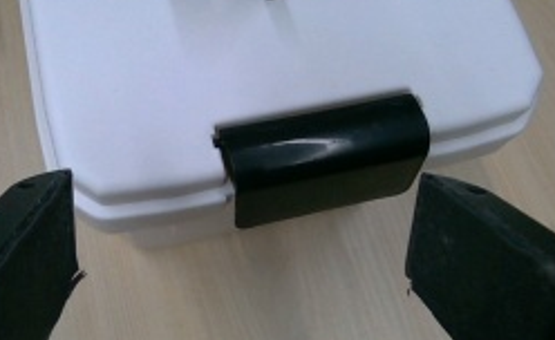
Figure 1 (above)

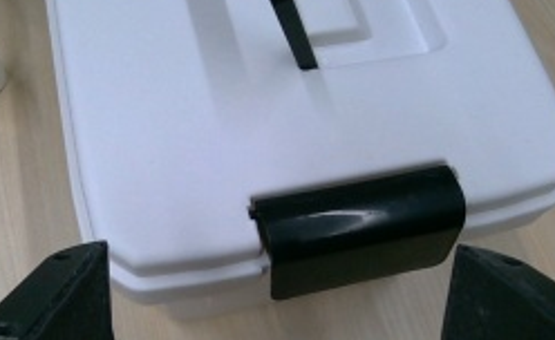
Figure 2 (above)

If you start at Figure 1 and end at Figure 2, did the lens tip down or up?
up
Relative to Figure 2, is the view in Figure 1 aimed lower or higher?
lower
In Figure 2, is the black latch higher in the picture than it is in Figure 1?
no
